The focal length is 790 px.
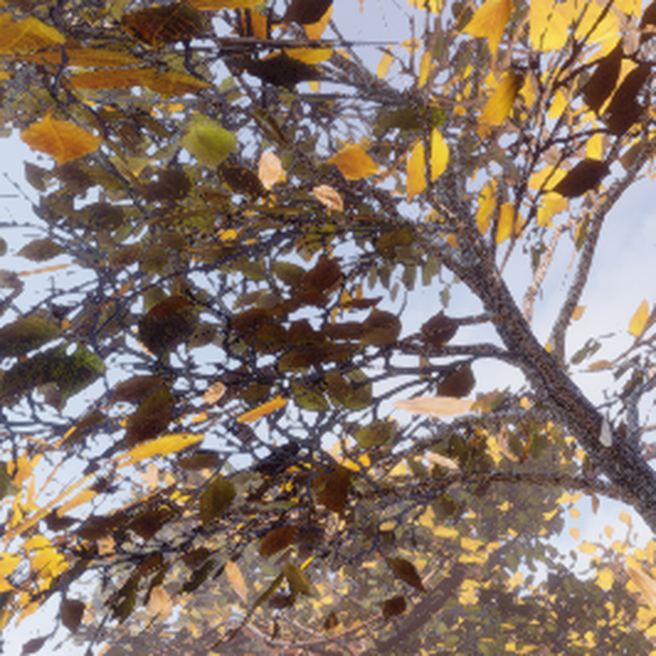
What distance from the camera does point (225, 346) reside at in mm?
4686

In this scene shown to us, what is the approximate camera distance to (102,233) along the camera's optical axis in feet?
22.2

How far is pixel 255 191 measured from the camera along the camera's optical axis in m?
6.64

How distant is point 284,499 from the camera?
768 centimetres

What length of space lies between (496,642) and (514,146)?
75.7 feet

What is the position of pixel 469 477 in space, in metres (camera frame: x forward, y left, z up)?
(6.45, -1.20, -1.28)

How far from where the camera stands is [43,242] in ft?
15.4

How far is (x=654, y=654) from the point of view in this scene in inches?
994

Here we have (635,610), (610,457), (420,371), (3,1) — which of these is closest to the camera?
(3,1)

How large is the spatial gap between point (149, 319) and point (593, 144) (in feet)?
23.3

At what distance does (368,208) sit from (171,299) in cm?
772

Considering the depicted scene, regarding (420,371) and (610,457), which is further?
(610,457)

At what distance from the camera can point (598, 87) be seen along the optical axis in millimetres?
5086

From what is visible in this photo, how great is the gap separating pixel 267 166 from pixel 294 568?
8.67 ft

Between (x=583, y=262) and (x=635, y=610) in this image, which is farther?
(x=635, y=610)

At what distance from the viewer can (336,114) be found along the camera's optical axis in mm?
11847

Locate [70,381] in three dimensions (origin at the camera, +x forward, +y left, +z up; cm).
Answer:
(431, 136, -32)

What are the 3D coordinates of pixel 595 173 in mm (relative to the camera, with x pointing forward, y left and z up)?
(5374, -1803, 986)

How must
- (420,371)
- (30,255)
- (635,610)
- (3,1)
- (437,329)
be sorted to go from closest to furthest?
1. (3,1)
2. (30,255)
3. (437,329)
4. (420,371)
5. (635,610)

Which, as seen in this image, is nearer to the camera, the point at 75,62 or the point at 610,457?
the point at 75,62

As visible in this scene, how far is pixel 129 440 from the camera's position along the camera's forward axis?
5.41m

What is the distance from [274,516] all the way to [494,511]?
84.8 ft

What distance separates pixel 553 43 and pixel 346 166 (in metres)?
1.81
